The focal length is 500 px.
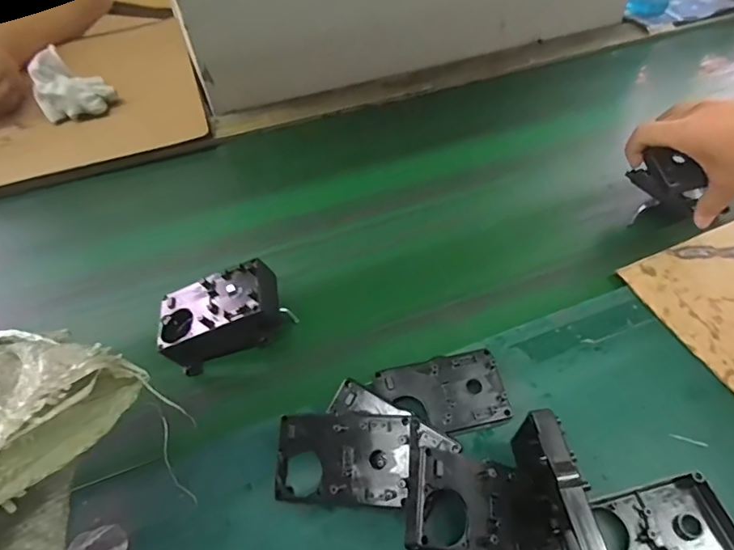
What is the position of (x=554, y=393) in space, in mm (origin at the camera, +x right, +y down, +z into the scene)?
(157, 99, 410)

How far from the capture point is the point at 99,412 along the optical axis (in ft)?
0.76

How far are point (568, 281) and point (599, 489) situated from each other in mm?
214

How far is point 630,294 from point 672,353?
0.06 meters

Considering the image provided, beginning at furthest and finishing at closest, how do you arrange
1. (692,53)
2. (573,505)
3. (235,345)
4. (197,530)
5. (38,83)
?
(692,53) > (38,83) > (235,345) > (197,530) > (573,505)

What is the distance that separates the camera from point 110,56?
78.1 centimetres

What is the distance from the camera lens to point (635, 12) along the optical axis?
840 mm

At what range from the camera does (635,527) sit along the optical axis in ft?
1.10

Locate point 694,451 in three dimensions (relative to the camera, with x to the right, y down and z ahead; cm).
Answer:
(25.3, 13.7, 37.5)

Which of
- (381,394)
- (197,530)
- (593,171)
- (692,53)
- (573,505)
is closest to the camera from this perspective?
(573,505)

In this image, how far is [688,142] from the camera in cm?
44.1

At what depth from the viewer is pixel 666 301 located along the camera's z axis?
1.488 feet

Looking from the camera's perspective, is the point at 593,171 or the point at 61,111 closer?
the point at 593,171

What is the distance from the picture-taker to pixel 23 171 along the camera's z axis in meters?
0.66

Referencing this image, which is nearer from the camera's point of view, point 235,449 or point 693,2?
point 235,449

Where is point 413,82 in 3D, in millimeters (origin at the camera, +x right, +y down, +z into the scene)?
(71, -288, 744)

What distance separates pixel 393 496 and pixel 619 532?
0.16 m

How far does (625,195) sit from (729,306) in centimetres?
16.6

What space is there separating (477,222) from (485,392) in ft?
0.83

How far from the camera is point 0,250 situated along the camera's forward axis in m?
0.60

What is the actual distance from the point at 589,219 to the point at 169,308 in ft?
1.48

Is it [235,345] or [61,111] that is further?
[61,111]

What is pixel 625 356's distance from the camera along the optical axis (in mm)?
427
